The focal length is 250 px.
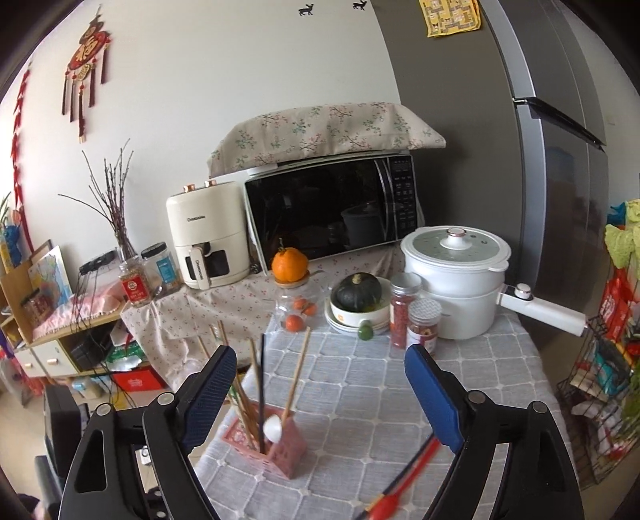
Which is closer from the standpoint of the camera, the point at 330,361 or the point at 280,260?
the point at 330,361

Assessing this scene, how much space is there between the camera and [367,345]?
0.49 m

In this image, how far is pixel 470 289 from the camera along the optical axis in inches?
14.45

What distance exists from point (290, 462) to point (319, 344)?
0.28 metres

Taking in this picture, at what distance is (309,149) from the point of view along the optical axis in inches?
19.57

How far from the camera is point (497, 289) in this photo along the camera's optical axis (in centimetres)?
37.5

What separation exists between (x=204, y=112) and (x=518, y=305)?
106.0 cm

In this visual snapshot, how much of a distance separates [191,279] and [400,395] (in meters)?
0.61

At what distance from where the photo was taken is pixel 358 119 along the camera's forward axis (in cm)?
48.7

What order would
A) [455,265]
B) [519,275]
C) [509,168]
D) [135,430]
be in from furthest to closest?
[519,275], [509,168], [455,265], [135,430]

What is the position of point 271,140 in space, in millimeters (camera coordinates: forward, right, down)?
(471, -110, -310)

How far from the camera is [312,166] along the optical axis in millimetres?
532

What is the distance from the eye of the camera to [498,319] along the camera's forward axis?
1.471 ft

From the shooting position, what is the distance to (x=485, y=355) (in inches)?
15.05

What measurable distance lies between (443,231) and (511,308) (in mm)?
228

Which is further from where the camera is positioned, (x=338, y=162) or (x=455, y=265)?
(x=338, y=162)

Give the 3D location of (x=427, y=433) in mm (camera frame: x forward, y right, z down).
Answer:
(290, 155, 224)

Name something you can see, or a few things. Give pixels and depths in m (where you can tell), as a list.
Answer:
- orange [289, 265]: 0.500 m
- microwave [331, 216]: 0.603 m
- white cooker [456, 280]: 0.370 m
- red spoon [386, 506]
- squash [357, 298]: 0.498 m
- holder [272, 445]
